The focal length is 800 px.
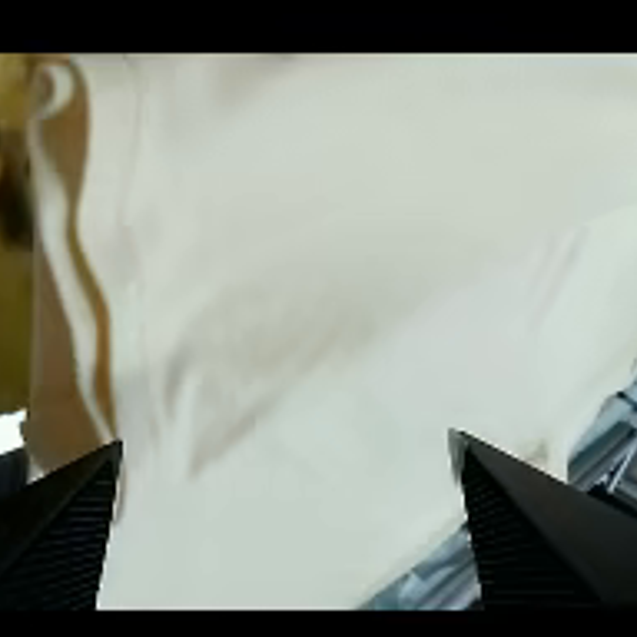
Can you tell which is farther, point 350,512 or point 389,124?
point 350,512

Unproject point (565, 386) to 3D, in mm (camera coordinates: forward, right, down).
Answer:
(600, 184, 51)

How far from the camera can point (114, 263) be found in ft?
0.690

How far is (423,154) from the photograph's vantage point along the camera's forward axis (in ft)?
0.980

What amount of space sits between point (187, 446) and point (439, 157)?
0.144 meters

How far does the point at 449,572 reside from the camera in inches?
24.95

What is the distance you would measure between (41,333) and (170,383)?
2.32 inches

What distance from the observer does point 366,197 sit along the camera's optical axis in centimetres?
28.6

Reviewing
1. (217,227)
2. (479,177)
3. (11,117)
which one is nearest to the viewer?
(11,117)

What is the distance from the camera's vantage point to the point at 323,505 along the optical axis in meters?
0.393

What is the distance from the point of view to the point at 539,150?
369mm

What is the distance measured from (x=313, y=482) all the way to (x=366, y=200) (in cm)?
14.7

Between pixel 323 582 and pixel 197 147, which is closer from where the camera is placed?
pixel 197 147

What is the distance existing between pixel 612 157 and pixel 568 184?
41 millimetres

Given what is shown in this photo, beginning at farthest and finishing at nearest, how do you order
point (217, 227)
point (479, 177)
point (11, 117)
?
1. point (479, 177)
2. point (217, 227)
3. point (11, 117)

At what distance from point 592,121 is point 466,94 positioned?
121mm

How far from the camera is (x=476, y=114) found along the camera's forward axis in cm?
31.3

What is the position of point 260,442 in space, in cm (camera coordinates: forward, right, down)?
(31.6, -2.3, 5.0)

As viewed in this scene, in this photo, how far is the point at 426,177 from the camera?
1.015 feet

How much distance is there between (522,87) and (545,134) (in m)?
0.042

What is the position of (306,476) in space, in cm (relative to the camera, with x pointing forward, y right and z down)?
(36.3, -0.5, 7.2)

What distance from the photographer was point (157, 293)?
0.228 m
